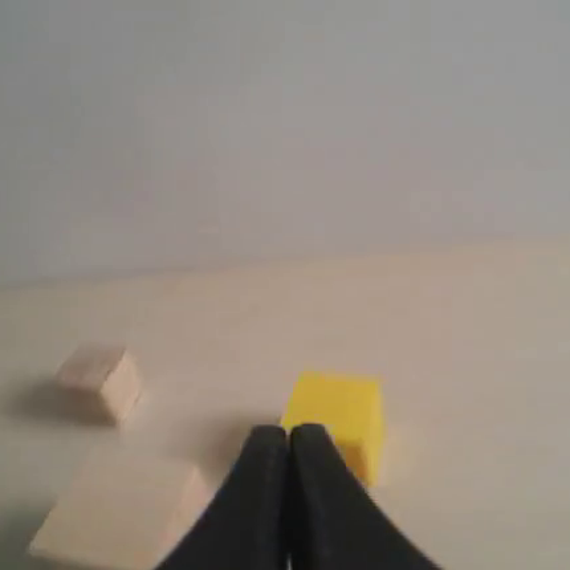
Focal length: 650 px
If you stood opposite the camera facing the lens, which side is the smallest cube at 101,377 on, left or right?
right
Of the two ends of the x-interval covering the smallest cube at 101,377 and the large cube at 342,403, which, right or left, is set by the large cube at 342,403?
right
